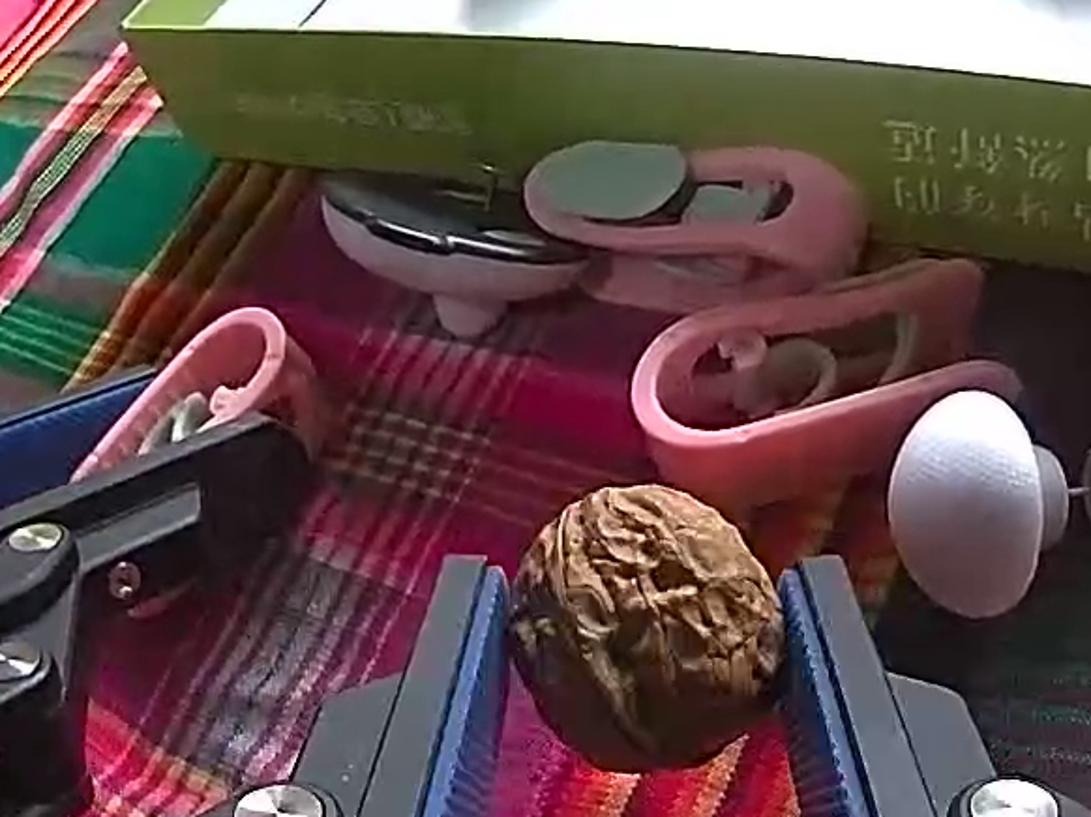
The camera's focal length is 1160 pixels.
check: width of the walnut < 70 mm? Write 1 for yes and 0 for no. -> 1
